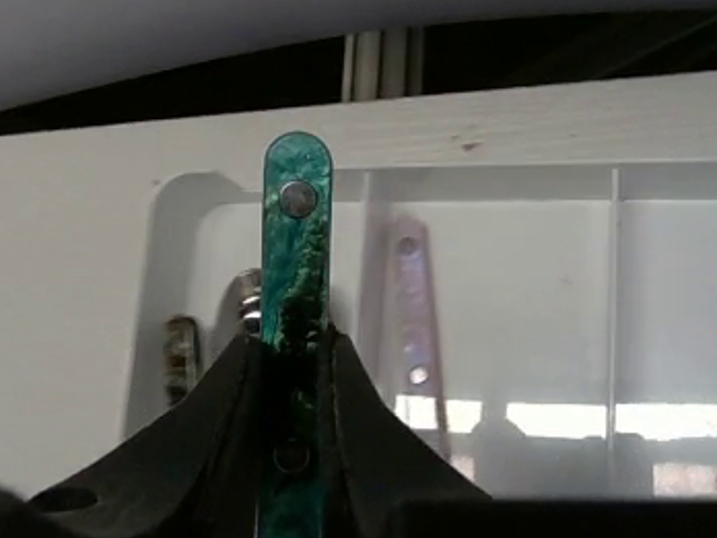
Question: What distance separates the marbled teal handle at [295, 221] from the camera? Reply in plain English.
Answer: About 0.138 metres.

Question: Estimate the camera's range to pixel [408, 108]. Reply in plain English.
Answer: Pixel [408, 108] sits about 0.311 metres away.

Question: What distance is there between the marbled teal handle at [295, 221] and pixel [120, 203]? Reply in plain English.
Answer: Just about 0.218 metres.

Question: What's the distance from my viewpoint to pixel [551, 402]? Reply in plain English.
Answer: Roughly 0.269 metres.

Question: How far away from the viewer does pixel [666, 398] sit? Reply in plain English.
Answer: 0.260 metres.

